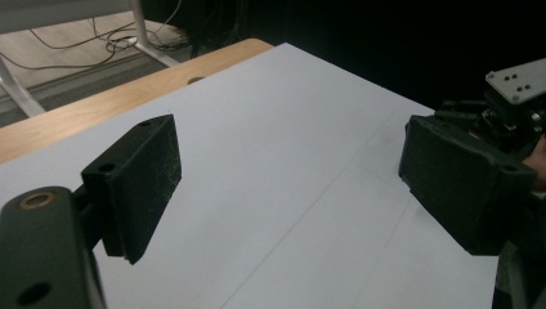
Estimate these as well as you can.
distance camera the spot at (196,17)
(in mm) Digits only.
1861
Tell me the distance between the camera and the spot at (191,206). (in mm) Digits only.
314
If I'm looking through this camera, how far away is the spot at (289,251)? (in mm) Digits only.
291
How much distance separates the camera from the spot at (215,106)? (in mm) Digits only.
458
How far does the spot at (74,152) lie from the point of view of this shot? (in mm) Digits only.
349
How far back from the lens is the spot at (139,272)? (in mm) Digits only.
257
